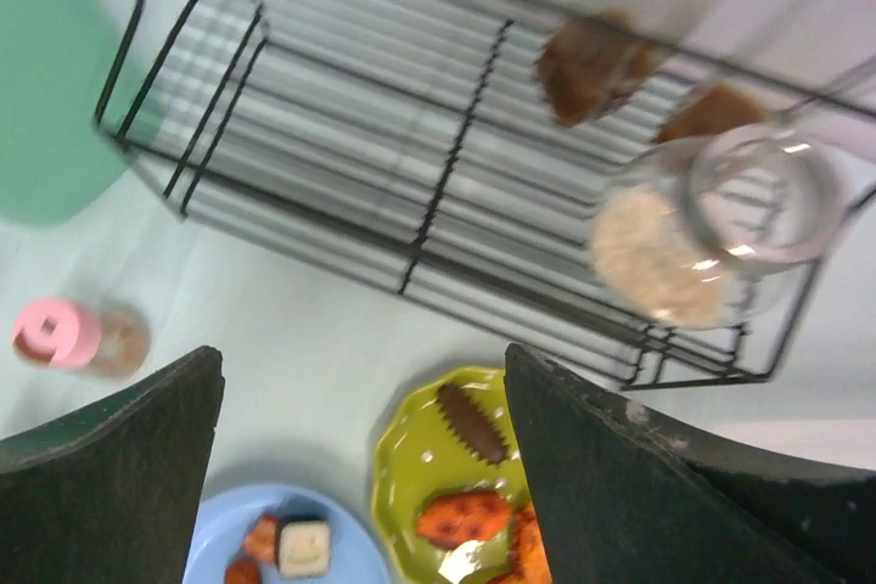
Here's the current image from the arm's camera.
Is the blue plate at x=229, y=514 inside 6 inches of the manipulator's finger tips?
no

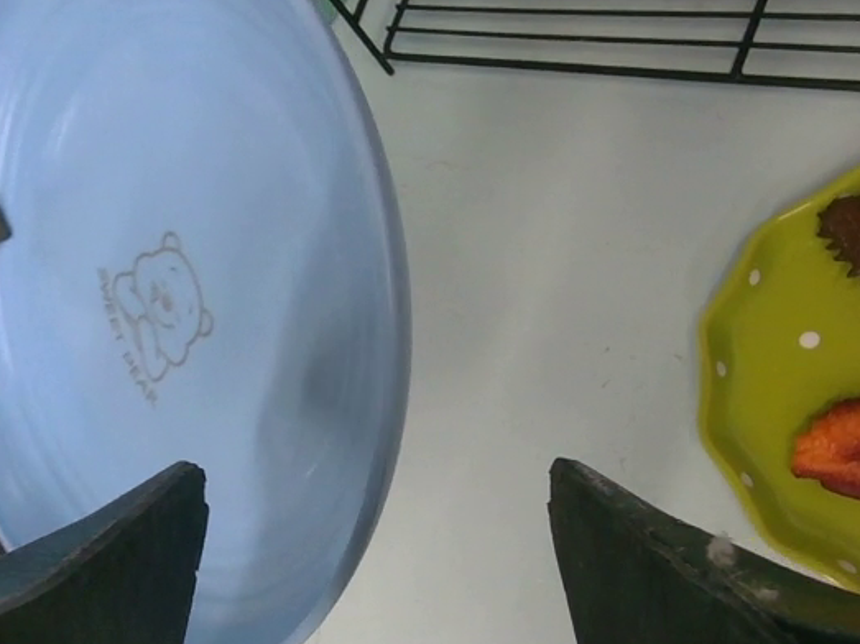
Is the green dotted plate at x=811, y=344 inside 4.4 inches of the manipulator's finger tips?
no

